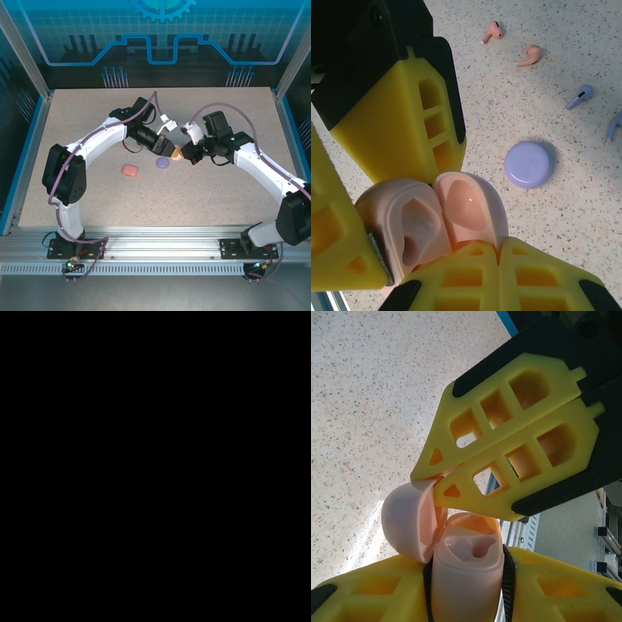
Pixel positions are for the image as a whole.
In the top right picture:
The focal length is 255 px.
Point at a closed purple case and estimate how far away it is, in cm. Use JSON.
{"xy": [529, 164], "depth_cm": 25.0}
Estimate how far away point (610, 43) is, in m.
0.283
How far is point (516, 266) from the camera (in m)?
0.070
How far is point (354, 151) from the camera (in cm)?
11.1
